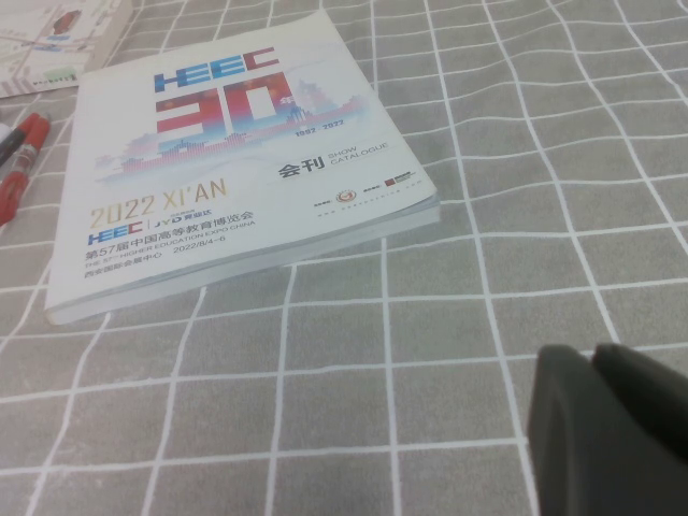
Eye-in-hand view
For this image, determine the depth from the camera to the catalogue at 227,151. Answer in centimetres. 39.5 centimetres
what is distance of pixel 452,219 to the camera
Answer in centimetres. 33.7 centimetres
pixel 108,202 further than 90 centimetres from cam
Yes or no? No
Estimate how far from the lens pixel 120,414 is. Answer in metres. 0.280 metres
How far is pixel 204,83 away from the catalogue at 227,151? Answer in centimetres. 9.4 centimetres
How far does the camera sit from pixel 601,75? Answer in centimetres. 40.9 centimetres
